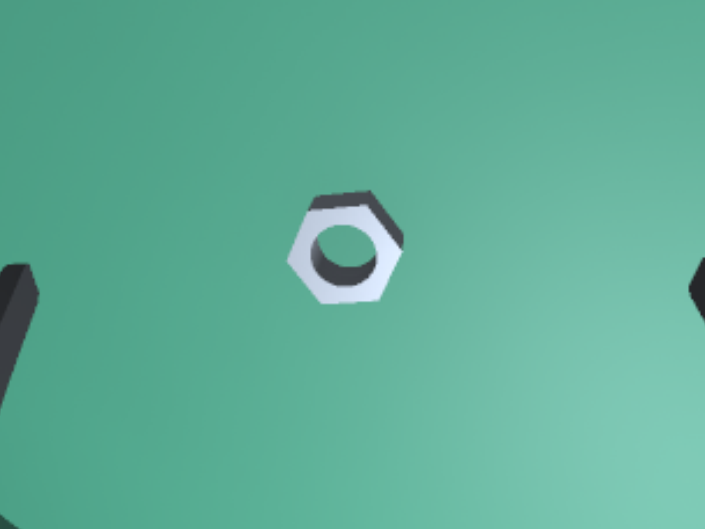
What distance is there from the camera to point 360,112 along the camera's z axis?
0.445ft

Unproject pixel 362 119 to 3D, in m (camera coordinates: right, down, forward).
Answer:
(0.002, -0.028, 0.136)

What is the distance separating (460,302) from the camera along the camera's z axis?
0.487ft

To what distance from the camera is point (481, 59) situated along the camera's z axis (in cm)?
13.0

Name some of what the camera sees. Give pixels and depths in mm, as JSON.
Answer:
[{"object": "bin", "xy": [175, 140], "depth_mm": 141}, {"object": "nut", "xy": [339, 277], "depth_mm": 142}]

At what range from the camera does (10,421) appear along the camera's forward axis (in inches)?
6.74

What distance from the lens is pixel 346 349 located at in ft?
0.508

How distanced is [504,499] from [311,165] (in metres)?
0.086

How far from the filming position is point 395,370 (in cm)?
15.6

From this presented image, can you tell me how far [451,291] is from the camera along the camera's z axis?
0.484 ft

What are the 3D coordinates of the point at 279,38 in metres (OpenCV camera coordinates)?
(-0.014, -0.043, 0.132)

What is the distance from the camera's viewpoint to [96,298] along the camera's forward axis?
6.15 inches
